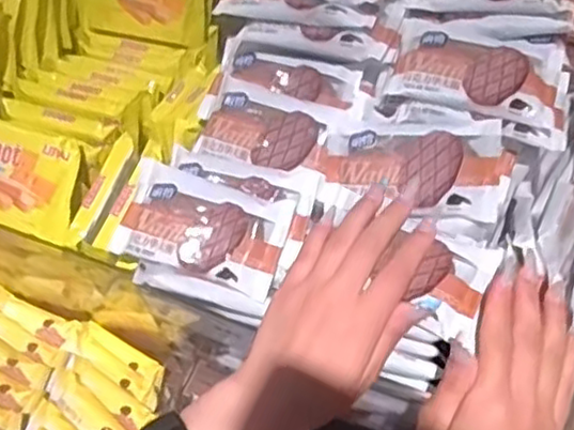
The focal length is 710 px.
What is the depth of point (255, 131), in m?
0.48
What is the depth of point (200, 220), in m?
0.46
